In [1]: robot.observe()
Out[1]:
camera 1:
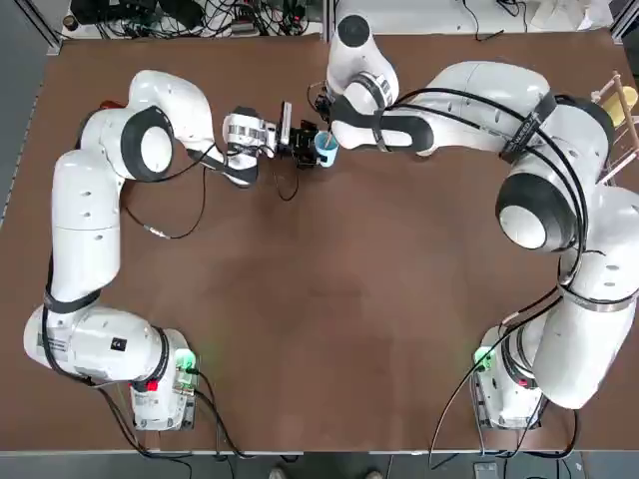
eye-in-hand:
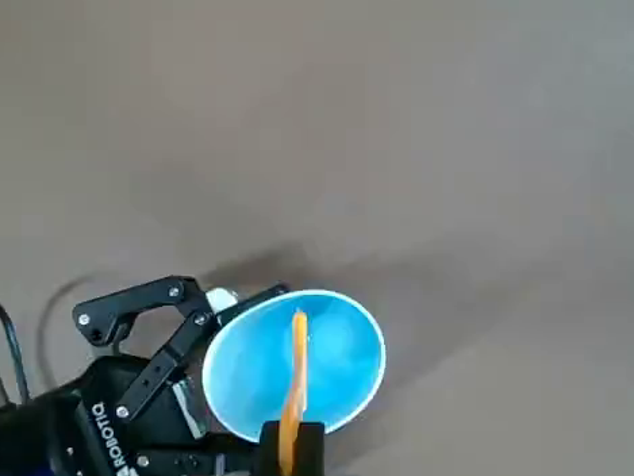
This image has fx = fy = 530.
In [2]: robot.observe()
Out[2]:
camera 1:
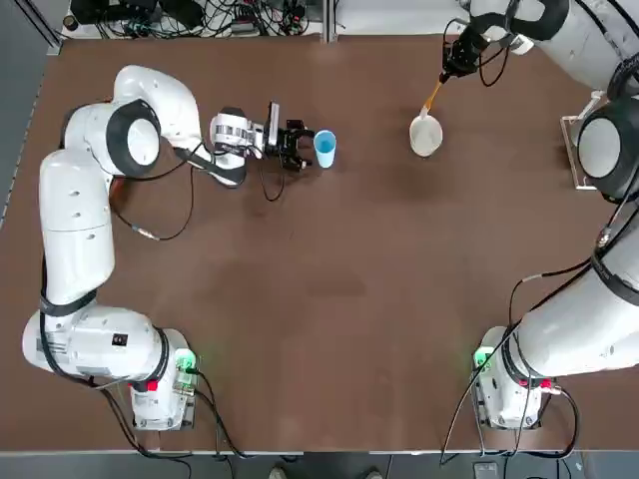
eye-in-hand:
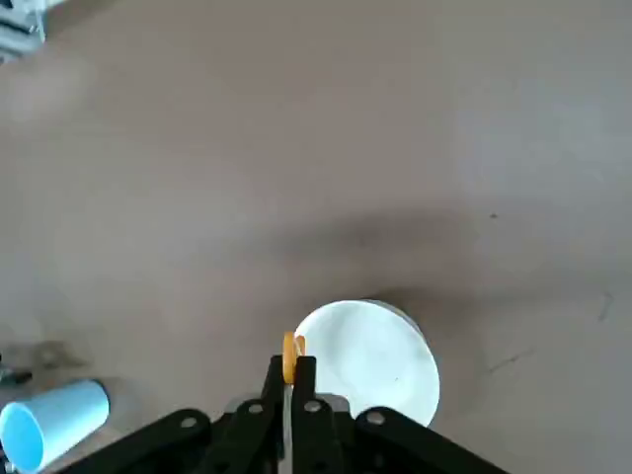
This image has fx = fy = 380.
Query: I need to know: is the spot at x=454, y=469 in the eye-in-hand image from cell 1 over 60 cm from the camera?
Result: No.
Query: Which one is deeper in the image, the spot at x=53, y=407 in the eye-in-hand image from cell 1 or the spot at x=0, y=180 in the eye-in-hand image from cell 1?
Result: That's the spot at x=0, y=180 in the eye-in-hand image from cell 1.
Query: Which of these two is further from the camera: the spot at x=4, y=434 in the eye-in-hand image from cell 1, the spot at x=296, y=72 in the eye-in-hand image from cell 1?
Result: The farther one is the spot at x=296, y=72 in the eye-in-hand image from cell 1.
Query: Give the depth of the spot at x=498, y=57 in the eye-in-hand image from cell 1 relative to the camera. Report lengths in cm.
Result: Roughly 29.7 cm.
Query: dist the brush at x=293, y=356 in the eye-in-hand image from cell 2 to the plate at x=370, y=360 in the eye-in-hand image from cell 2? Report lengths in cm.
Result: I get 19.5 cm.
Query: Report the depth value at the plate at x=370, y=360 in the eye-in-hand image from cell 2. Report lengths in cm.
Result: 32.5 cm.
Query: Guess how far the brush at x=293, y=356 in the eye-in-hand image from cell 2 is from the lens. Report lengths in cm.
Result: Approximately 14.7 cm.
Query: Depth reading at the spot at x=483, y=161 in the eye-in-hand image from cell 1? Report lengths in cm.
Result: The camera is 29.8 cm from the spot at x=483, y=161 in the eye-in-hand image from cell 1.
